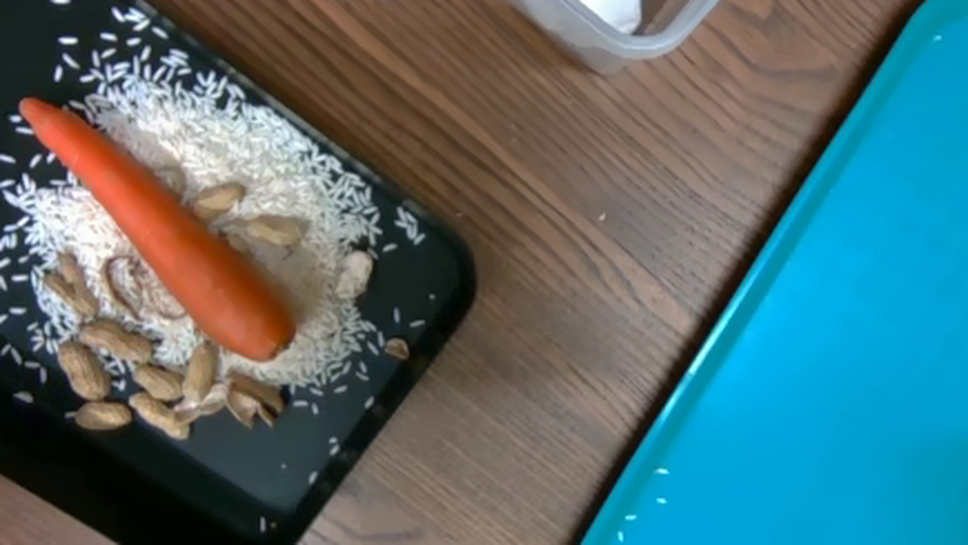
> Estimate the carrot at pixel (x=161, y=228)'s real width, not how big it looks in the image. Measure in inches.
1.0 inches.
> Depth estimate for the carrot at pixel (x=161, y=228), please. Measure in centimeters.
27.7 centimeters.
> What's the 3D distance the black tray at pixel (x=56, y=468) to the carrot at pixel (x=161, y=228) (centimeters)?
11.7 centimeters.
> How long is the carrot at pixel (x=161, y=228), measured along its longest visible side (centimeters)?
13.1 centimeters.
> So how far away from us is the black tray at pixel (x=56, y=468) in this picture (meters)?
0.304 meters.
